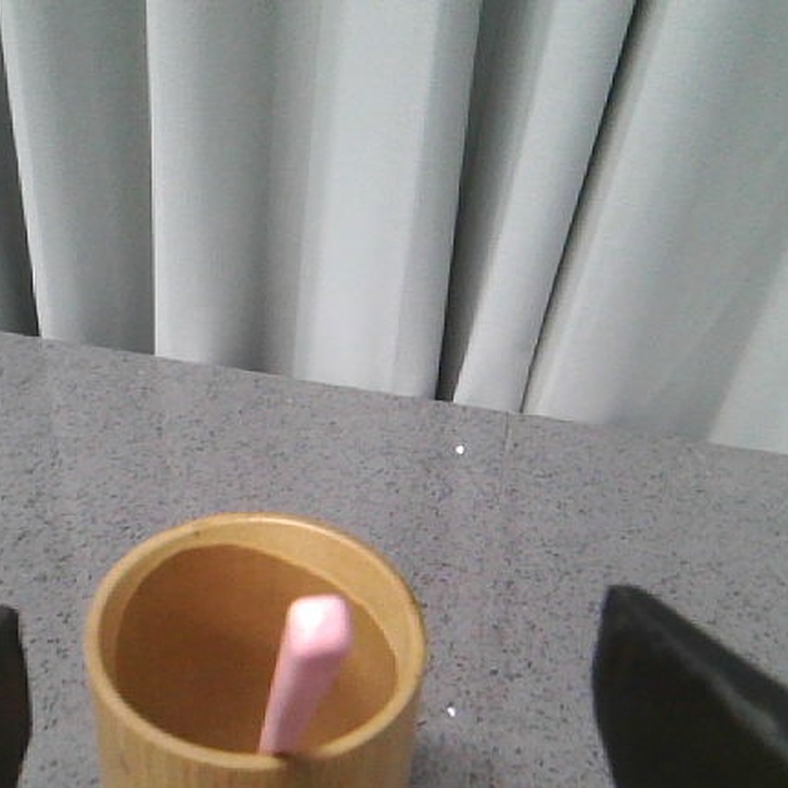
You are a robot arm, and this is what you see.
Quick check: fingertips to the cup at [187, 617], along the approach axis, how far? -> 121 mm
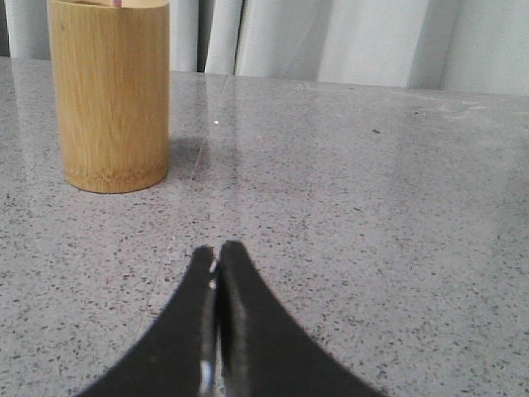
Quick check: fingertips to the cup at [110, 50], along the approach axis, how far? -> 207 mm
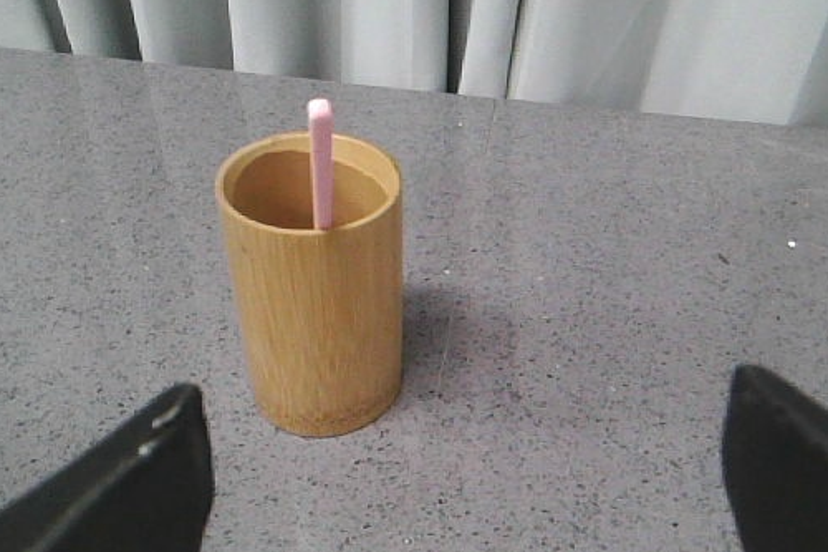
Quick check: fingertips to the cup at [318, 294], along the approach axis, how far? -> 213 mm
